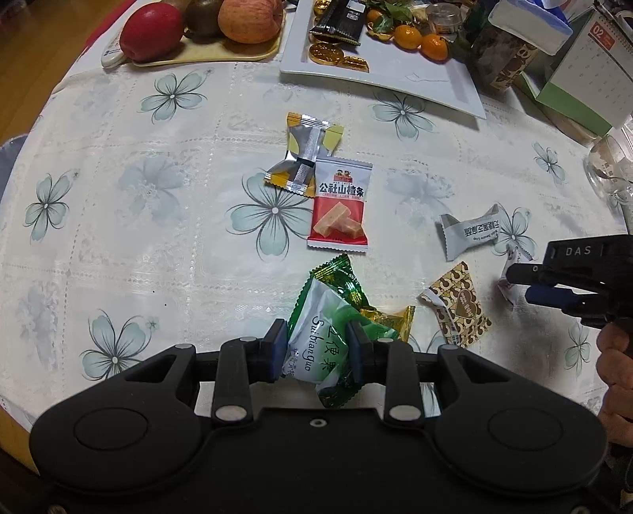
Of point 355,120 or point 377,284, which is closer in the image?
point 377,284

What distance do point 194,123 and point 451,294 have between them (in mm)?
282

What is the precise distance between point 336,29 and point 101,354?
1.397 feet

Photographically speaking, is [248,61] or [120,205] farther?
[248,61]

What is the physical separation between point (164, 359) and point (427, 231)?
23.4cm

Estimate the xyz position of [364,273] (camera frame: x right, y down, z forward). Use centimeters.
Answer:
(3.6, 1.2, 23.7)

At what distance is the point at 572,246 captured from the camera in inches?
5.50

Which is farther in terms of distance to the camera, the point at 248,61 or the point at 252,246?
the point at 248,61

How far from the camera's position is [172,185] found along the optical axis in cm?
23.0

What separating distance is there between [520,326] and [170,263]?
334mm

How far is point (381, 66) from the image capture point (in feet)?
0.994

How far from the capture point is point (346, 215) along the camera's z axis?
233mm

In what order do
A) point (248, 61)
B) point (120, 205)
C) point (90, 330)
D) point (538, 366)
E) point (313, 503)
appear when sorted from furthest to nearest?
point (248, 61), point (538, 366), point (120, 205), point (90, 330), point (313, 503)

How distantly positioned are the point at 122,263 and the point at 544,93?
575 millimetres

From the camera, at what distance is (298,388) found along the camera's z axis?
20.7cm

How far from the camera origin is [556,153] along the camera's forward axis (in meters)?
0.336

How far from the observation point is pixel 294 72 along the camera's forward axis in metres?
0.262

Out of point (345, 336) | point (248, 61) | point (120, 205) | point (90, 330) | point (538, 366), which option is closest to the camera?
point (345, 336)

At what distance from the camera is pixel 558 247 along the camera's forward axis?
0.499 feet

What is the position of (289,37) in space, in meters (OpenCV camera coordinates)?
(-0.036, -0.260, 0.276)

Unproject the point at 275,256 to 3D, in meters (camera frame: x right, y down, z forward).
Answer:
(-0.034, -0.002, 0.229)

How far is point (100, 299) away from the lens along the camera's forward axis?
19.6cm

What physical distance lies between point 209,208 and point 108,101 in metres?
0.212
